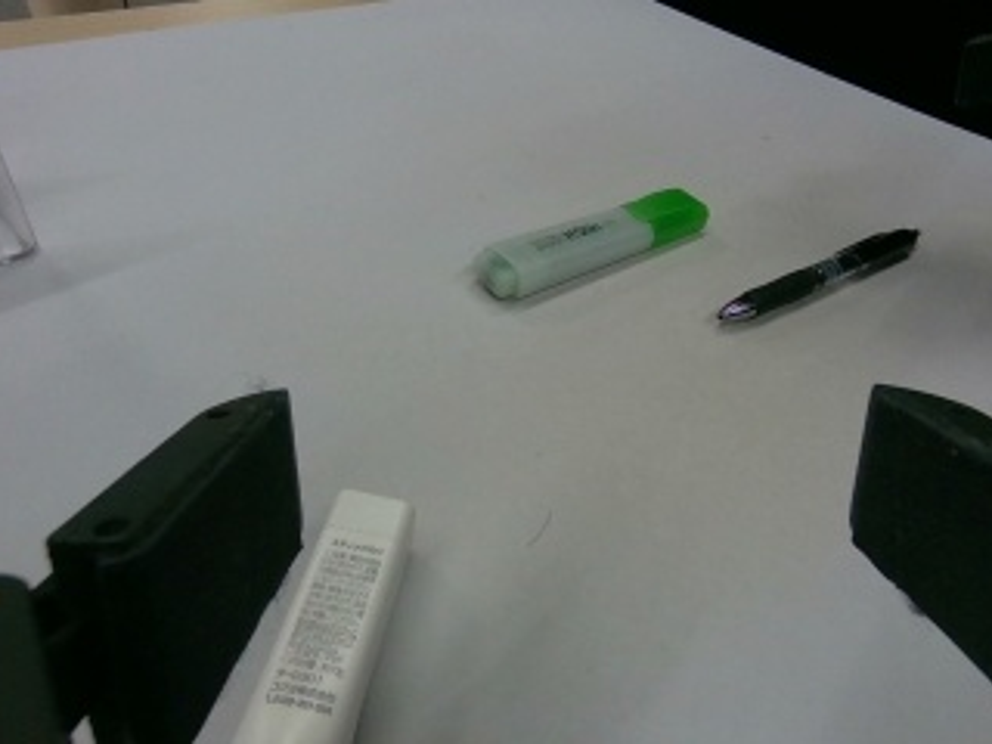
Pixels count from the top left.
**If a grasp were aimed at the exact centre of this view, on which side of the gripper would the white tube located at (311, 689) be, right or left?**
Left

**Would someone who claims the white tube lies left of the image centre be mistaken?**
No

